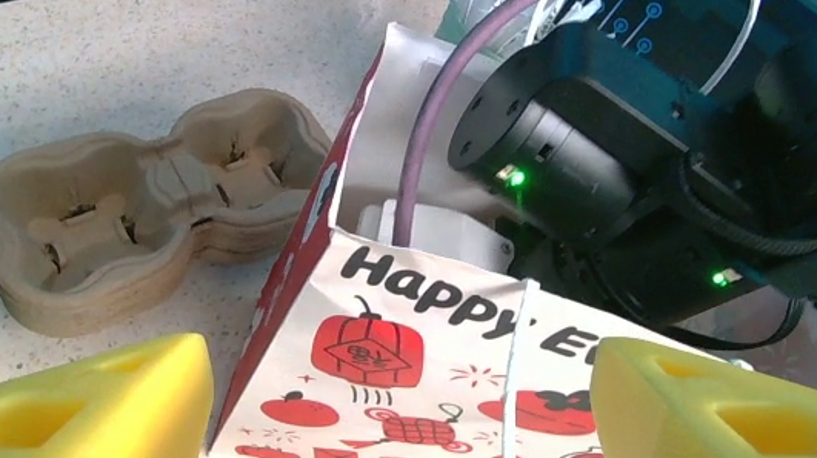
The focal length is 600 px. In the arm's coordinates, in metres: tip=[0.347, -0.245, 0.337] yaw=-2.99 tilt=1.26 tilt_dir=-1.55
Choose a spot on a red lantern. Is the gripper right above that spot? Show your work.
Red lantern: at (370, 351)
Going straight down, the gripper lands: below the picture
Gap right in the picture ≈ 0.034 m
Gap up in the picture ≈ 0.059 m
Picture right, in the arm's axes = (cos(yaw), sin(yaw)) = (cos(-2.99), sin(-2.99)) = (-0.989, -0.151)
Picture up, in the arm's axes = (-sin(yaw), cos(yaw)) = (0.151, -0.989)
Move = gap right · picture right + gap up · picture up = 0.034 · (-0.989, -0.151) + 0.059 · (0.151, -0.989) = (-0.025, -0.063) m
New position = tip + move = (0.347, -0.245) + (-0.025, -0.063) = (0.322, -0.308) m
Distance to move = √((-0.025)² + (-0.063)²) = 0.068 m
Lined up (within 0.02 m)? 0.068 ≥ 0.02, so no
